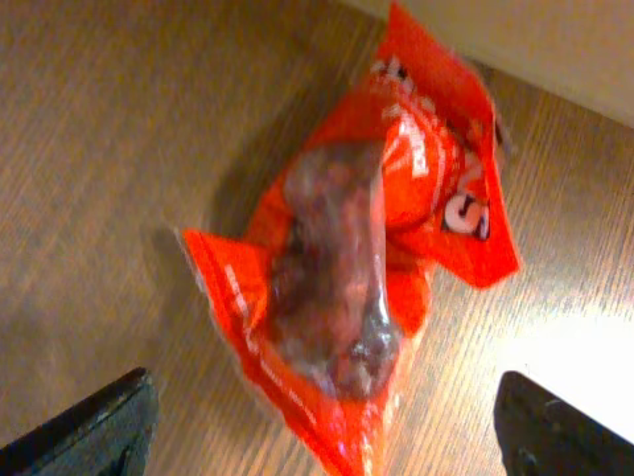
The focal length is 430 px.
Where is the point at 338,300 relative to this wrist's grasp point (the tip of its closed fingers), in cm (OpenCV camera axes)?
(0.5, -1.5, 3.7)

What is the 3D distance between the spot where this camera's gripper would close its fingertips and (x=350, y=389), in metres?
0.036

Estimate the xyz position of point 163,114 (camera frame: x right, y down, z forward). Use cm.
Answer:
(-6.9, -5.5, 19.2)

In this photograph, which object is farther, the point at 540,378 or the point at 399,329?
the point at 540,378

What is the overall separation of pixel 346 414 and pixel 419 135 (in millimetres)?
90

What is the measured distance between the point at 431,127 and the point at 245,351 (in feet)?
0.315

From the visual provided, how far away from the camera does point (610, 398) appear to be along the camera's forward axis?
17.9cm

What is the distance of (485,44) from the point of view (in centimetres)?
20.3

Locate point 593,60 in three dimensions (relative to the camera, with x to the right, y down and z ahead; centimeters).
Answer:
(12.8, -8.2, 19.4)

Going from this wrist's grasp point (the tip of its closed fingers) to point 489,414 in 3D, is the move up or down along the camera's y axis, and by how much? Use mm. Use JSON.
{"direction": "down", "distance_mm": 38}

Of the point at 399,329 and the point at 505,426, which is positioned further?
the point at 399,329

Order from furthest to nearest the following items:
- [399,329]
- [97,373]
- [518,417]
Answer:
1. [97,373]
2. [399,329]
3. [518,417]

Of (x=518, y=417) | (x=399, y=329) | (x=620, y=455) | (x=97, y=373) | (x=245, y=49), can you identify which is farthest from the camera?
(x=245, y=49)

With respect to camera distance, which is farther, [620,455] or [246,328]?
[246,328]

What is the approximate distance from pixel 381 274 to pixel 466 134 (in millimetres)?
53

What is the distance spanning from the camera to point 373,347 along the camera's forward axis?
128 mm

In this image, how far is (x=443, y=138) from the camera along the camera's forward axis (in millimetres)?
138

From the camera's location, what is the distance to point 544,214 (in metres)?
0.192

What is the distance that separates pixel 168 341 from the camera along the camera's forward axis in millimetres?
174

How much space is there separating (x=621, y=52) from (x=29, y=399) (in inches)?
11.41

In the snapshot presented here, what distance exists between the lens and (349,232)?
136 millimetres

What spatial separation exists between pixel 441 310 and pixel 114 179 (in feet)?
0.496

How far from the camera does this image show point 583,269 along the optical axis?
0.617ft

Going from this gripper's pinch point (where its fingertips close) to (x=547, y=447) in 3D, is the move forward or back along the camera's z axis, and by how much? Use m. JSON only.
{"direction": "back", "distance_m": 0.022}

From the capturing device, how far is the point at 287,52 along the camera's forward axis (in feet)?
0.656

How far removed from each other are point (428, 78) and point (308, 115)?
0.066 m

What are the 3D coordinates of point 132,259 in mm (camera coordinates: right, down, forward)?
(-77, 9, 179)
